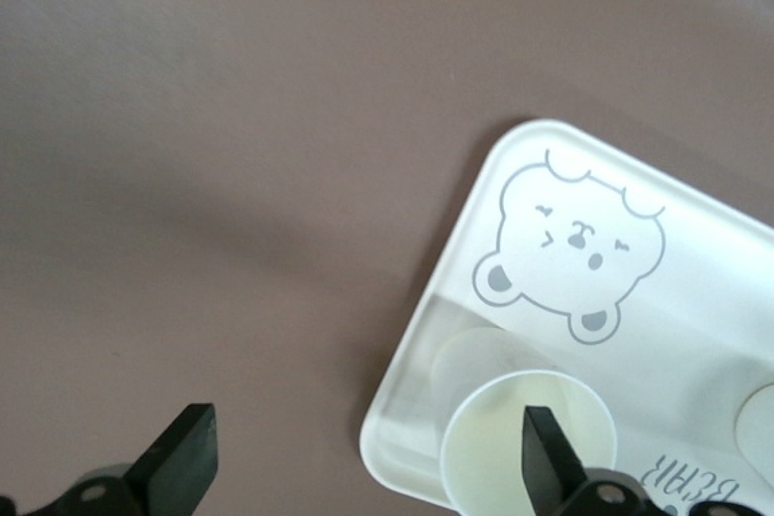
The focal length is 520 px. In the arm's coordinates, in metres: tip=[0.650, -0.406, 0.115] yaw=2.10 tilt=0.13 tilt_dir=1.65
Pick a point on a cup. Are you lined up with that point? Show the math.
Cup: at (488, 372)
Going straight down, the gripper lands at: (356, 318)
Error right in the picture ≈ 0.053 m
Error up in the picture ≈ -0.003 m
Picture right, in the arm's axes = (cos(yaw), sin(yaw)) = (cos(2.10), sin(2.10)) = (-0.505, 0.863)
Picture up, in the arm's axes = (-sin(yaw), cos(yaw)) = (-0.863, -0.505)
Move = error right × picture right + error up × picture up = 0.053 × (-0.505, 0.863) + (-0.003) × (-0.863, -0.505) = (-0.024, 0.047) m
Goal = tip + move = (0.650, -0.406) + (-0.024, 0.047) = (0.626, -0.359) m
Distance to move = √((-0.024)² + 0.047²) = 0.053 m
Lined up (within 0.02 m)? 0.053 ≥ 0.02, so no
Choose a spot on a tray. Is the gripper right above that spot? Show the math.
Tray: at (656, 292)
Going straight down, the gripper lands at: (356, 318)
Error right in the picture ≈ 0.173 m
Error up in the picture ≈ 0.008 m
Picture right, in the arm's axes = (cos(yaw), sin(yaw)) = (cos(2.10), sin(2.10)) = (-0.505, 0.863)
Picture up, in the arm's axes = (-sin(yaw), cos(yaw)) = (-0.863, -0.505)
Move = error right × picture right + error up × picture up = 0.173 × (-0.505, 0.863) + 0.008 × (-0.863, -0.505) = (-0.094, 0.145) m
Goal = tip + move = (0.650, -0.406) + (-0.094, 0.145) = (0.556, -0.261) m
Distance to move = √((-0.094)² + 0.145²) = 0.173 m
Lined up (within 0.02 m)? 0.173 ≥ 0.02, so no
